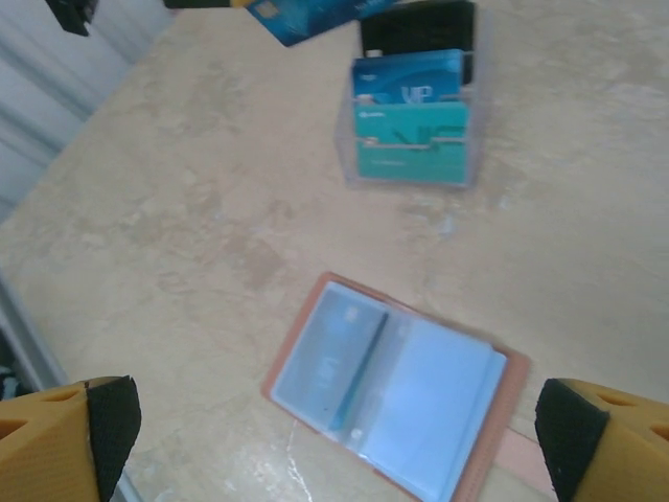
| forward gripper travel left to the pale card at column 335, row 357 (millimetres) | 156 |
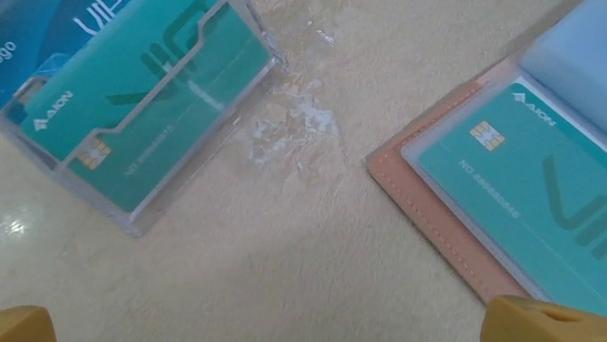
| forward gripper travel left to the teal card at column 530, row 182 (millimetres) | 68 |
